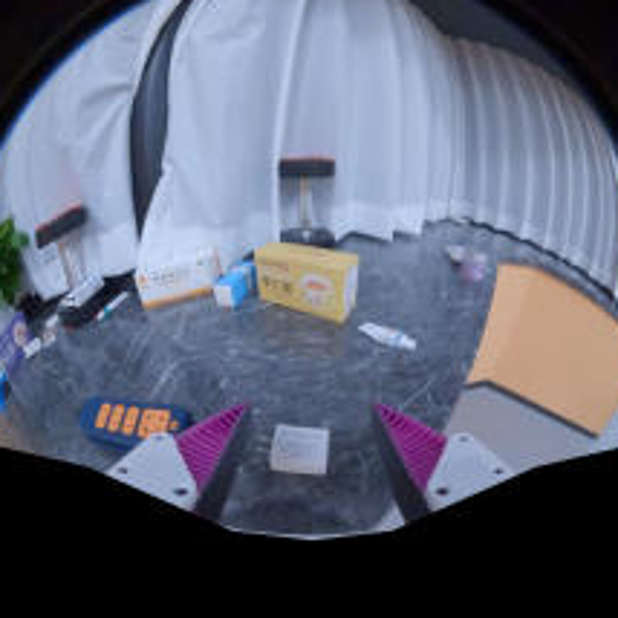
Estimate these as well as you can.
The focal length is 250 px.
1. Point to the longer pale carton.
x=180, y=278
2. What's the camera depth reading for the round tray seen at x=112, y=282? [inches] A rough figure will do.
The camera can't see the round tray from here.
3. Find the distance between the spot at x=278, y=267 and the camera. [inches] A rough figure will do.
That's 17 inches.
4. Let me know the depth of the spot at x=313, y=313. [inches] A rough figure will do.
The camera is 17 inches from the spot at x=313, y=313.
5. Does this frame include the grey marbled table?
Yes.
